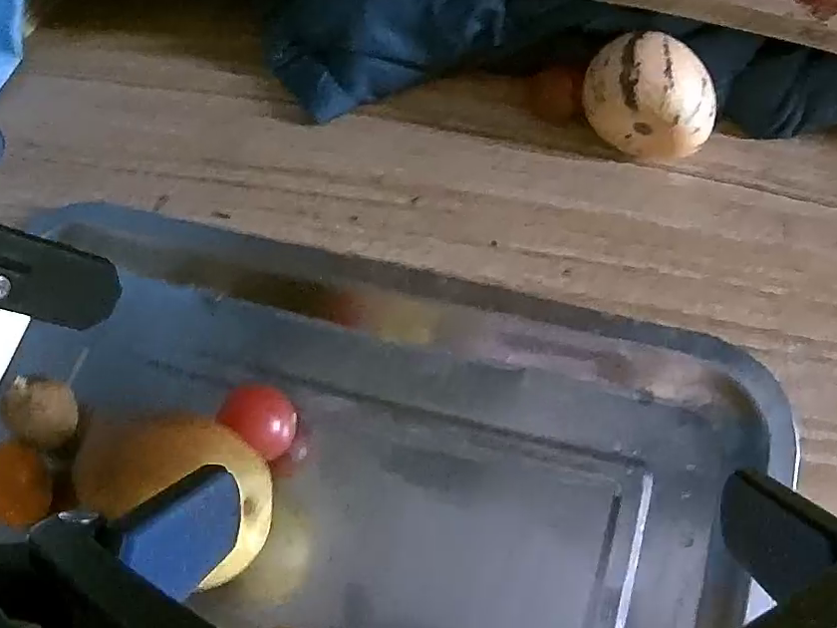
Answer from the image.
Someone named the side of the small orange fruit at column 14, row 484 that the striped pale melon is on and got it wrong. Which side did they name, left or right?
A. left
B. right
A

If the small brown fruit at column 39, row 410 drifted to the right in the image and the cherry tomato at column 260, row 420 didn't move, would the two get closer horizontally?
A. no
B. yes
B

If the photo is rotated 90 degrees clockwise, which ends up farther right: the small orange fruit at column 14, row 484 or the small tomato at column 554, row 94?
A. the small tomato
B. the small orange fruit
A

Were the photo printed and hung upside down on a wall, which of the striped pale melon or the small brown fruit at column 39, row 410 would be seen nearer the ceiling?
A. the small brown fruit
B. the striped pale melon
A

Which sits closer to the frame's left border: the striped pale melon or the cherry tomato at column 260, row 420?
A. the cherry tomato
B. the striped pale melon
A

